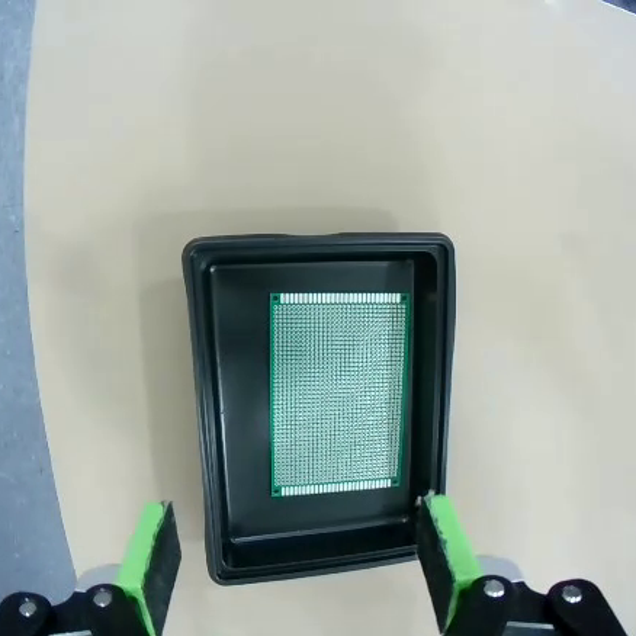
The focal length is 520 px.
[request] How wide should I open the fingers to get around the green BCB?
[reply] roughly 79 millimetres
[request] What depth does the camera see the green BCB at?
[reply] roughly 296 millimetres
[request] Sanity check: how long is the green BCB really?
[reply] roughly 119 millimetres
